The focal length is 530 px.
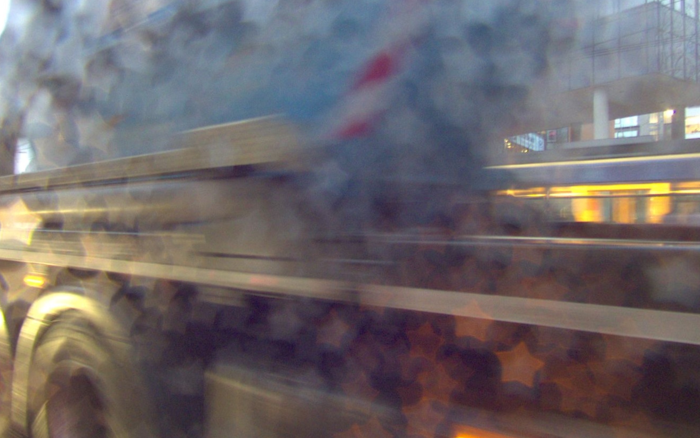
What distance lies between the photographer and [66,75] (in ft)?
9.76

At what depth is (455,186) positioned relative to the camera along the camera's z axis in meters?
3.66

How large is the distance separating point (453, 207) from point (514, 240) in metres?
1.89

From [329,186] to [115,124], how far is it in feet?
4.23

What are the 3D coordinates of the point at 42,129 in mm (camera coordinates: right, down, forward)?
(-1964, -556, 3197)

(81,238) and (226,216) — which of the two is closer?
(226,216)

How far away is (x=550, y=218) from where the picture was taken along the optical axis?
5.81 feet

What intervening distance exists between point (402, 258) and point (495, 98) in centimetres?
99

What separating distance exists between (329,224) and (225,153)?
2.20 ft

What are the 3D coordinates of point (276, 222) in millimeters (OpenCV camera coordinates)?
(-278, 14, 2003)

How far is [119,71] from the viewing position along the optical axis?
267 cm

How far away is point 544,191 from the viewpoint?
177cm

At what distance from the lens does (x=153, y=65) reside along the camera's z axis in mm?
2527

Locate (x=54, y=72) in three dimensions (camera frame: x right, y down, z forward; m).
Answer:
(-1.81, -0.87, 3.07)

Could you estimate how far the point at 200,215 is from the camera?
180 cm

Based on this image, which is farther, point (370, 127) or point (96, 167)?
point (96, 167)

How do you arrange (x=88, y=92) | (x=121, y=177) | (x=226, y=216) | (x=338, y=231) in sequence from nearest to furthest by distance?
1. (x=226, y=216)
2. (x=121, y=177)
3. (x=338, y=231)
4. (x=88, y=92)

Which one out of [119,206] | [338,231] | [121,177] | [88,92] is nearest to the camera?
[119,206]

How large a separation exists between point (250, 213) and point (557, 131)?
3.37 ft

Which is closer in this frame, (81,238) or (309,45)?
(309,45)

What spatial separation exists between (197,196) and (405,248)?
4.87 ft

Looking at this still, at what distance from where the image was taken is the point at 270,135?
219 centimetres

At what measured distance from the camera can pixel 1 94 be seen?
315 cm
